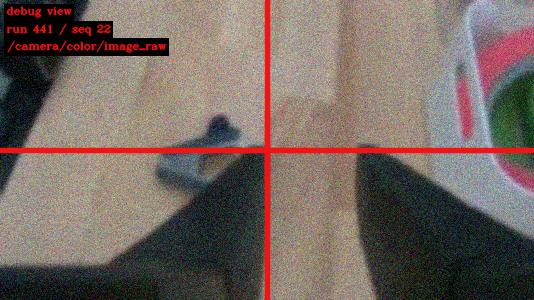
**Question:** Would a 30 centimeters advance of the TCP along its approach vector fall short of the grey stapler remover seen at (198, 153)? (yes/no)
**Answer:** no

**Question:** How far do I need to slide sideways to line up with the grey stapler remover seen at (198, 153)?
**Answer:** I need to move sideways to line up with the grey stapler remover seen at (198, 153), and the move is 5.6 centimeters to the left.

